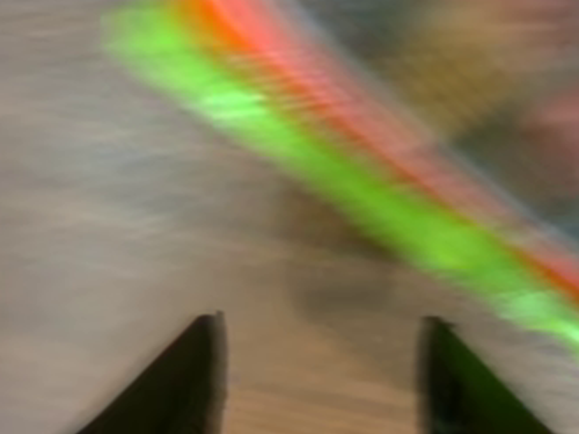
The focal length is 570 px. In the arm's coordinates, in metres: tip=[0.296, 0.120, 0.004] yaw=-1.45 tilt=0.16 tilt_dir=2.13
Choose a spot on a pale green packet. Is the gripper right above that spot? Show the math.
Pale green packet: at (449, 246)
Spot straight below the gripper: (331, 278)
Gap right in the picture ≈ 0.021 m
Gap up in the picture ≈ 0.010 m
Picture right, in the arm's axes = (cos(yaw), sin(yaw)) = (cos(-1.45), sin(-1.45)) = (0.121, -0.993)
Picture up, in the arm's axes = (-sin(yaw), cos(yaw)) = (0.993, 0.121)
Move = gap right · picture right + gap up · picture up = 0.021 · (0.121, -0.993) + 0.010 · (0.993, 0.121) = (0.012, -0.020) m
New position = tip + move = (0.296, 0.120) + (0.012, -0.020) = (0.308, 0.100) m
Distance to move = √(0.012² + (-0.020)²) = 0.023 m
Lined up (within 0.02 m)? 0.023 ≥ 0.02, so no
